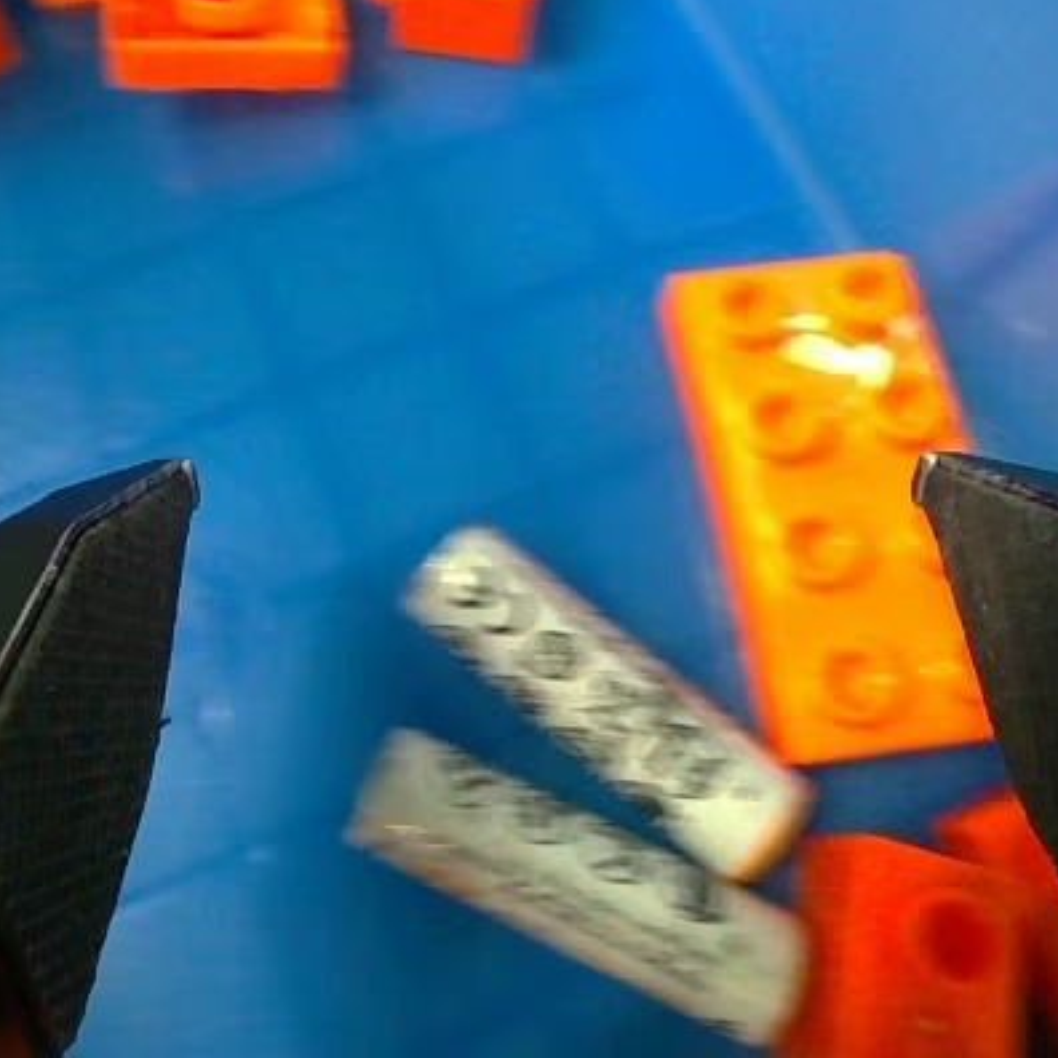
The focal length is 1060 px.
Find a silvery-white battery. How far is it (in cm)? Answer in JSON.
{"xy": [623, 904], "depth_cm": 10.4}
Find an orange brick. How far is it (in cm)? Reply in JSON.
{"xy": [808, 362], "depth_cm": 12.6}
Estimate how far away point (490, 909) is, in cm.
10.7
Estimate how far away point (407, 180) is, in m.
0.147
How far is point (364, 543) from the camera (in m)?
0.125
